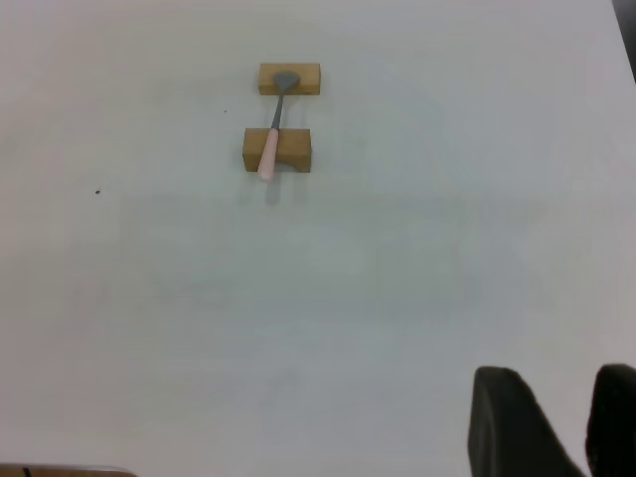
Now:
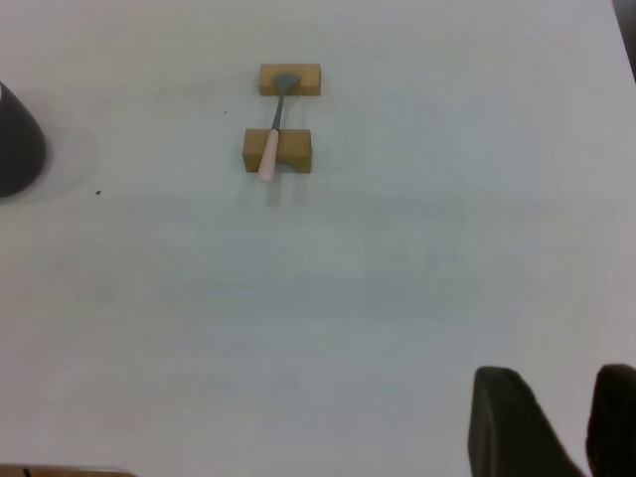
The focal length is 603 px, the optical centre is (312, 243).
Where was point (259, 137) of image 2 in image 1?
[259, 136]
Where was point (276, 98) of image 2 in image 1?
[276, 98]
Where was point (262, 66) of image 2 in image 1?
[262, 65]
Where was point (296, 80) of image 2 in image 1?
[296, 80]
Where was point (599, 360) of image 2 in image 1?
[599, 359]
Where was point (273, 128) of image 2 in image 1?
[273, 127]
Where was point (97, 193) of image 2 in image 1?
[96, 192]
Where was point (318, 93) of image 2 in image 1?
[318, 93]
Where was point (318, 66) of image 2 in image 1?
[318, 65]
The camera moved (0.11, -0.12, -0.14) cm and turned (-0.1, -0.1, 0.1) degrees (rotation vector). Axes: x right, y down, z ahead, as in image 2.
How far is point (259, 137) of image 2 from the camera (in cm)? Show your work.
Same point in image 1: (259, 136)
Lens distortion: small
With the camera's turn undone = (259, 136) rotated by (0.1, 0.1, -0.1) degrees = (260, 135)
Shift in y = 135 − 137 = -2 px, too small to triangulate
Estimated depth ≈ 56.4 cm
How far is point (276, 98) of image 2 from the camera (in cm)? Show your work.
Same point in image 1: (276, 98)
Lens distortion: small
With the camera's turn undone = (276, 98) rotated by (0.1, 0.1, -0.1) degrees = (277, 97)
Shift in x = 277 − 276 = 1 px, too small to triangulate
Estimated depth ≈ 62.1 cm
